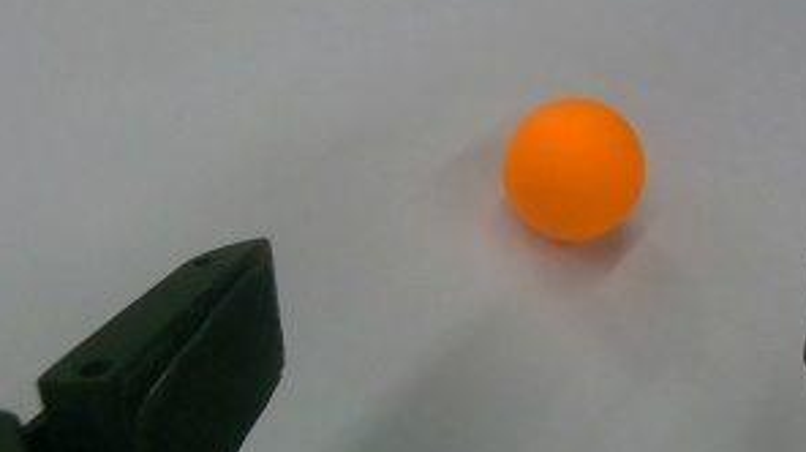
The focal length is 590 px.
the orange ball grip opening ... 4 cm
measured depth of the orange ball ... 15 cm
